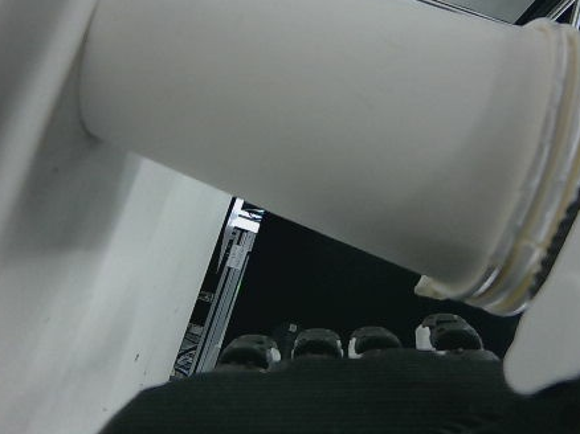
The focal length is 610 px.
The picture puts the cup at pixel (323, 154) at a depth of 0.135 meters.
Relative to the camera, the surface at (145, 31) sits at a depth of 0.142 meters.
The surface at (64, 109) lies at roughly 0.146 meters from the camera.
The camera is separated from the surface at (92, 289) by 0.216 meters.
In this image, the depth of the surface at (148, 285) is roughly 0.304 meters.
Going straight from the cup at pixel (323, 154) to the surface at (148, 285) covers 0.191 meters.
